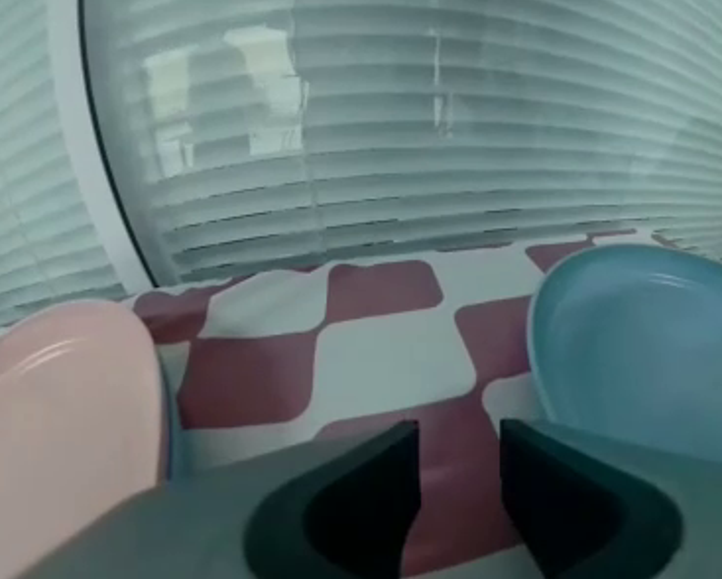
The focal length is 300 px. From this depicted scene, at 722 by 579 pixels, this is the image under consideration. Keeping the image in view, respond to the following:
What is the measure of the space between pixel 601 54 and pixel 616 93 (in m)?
0.045

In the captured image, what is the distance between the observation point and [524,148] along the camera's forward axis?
22.5cm

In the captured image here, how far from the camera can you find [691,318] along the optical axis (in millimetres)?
123

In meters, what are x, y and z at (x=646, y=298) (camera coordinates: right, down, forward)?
(0.197, 0.009, 0.145)

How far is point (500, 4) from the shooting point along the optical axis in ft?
0.507

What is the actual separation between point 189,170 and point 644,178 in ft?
1.555

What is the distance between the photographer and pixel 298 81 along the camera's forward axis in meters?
0.200

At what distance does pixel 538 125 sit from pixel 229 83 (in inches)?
10.14

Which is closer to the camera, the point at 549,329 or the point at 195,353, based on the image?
the point at 549,329

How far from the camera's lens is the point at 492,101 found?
20.2 centimetres

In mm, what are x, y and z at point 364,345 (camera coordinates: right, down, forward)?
(2, 33, 176)

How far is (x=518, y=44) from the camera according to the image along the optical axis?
0.171m

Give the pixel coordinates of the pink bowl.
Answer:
[20, 477]

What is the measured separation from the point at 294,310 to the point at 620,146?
0.355 meters

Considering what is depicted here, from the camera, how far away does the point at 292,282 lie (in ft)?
0.771

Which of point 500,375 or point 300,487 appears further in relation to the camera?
point 500,375

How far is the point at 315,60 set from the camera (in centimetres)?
19.1

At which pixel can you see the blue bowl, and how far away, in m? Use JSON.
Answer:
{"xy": [671, 361], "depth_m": 0.110}
